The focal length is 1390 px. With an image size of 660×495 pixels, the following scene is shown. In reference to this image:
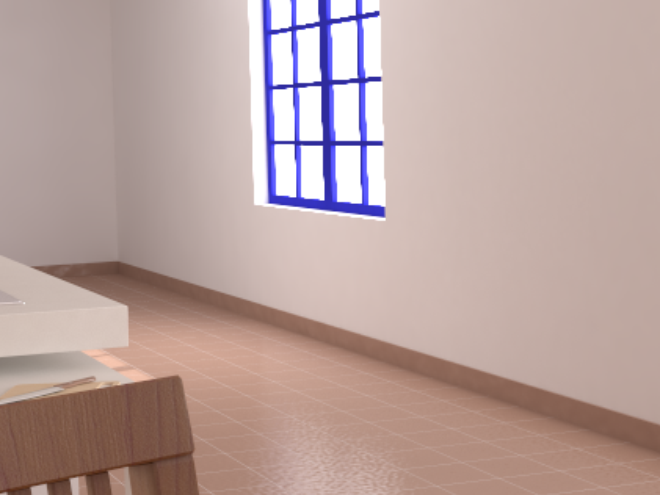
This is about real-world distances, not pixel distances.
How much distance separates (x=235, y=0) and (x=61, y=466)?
7928mm

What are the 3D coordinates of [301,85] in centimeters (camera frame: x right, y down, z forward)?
(-16, -94, 808)

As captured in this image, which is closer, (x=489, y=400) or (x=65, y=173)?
(x=489, y=400)

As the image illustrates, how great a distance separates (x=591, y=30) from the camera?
5426 mm

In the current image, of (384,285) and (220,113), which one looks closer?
(384,285)

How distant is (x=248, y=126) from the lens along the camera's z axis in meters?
8.60

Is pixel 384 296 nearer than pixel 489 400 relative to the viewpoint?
No

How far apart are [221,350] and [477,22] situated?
94.4 inches

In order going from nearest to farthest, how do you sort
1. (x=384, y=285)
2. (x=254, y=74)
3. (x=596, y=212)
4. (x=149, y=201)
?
(x=596, y=212)
(x=384, y=285)
(x=254, y=74)
(x=149, y=201)

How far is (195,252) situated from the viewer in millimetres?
9635

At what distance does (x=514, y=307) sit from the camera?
19.9ft

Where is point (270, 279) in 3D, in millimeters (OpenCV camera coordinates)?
(-361, 193, 8443)

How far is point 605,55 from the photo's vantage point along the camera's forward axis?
5359 millimetres

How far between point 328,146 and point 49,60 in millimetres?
3982

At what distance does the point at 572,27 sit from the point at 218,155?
3.95m

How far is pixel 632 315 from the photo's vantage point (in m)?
5.35

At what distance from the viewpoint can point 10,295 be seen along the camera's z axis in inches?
140

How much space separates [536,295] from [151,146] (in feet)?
16.6

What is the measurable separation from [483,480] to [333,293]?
2887 mm

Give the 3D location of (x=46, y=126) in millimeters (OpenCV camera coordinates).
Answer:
(-2277, -972, 11006)

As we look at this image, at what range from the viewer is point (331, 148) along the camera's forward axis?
7.79 metres

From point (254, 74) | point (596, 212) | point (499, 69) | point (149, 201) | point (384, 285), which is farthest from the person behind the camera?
point (149, 201)

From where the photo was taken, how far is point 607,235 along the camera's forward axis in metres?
5.44
